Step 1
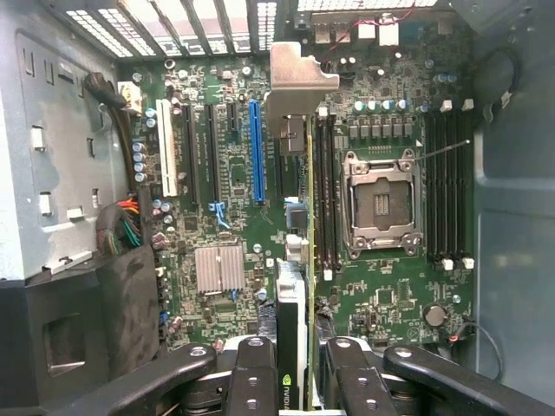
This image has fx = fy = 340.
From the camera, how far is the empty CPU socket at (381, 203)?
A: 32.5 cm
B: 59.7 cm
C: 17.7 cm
A
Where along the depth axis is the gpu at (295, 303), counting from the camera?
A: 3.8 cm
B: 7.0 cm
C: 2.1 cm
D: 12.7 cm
D
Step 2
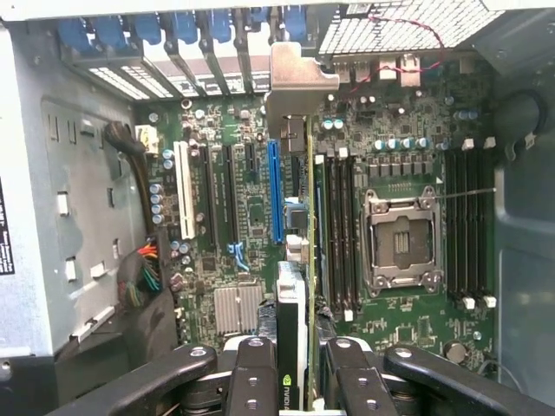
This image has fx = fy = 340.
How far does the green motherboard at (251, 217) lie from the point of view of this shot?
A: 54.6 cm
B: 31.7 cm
B
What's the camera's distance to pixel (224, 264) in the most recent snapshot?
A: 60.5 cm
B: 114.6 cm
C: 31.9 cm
C
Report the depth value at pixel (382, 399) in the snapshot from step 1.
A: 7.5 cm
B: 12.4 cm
A
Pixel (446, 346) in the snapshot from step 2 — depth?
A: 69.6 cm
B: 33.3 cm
B
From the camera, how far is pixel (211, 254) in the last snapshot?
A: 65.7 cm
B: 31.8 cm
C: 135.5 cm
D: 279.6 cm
B
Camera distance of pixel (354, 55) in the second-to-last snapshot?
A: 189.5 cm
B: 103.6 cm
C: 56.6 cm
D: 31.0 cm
D
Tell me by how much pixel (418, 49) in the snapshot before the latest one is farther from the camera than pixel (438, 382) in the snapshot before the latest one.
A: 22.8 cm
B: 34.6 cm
A
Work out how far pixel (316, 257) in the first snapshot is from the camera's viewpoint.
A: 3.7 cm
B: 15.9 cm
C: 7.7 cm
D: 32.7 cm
D
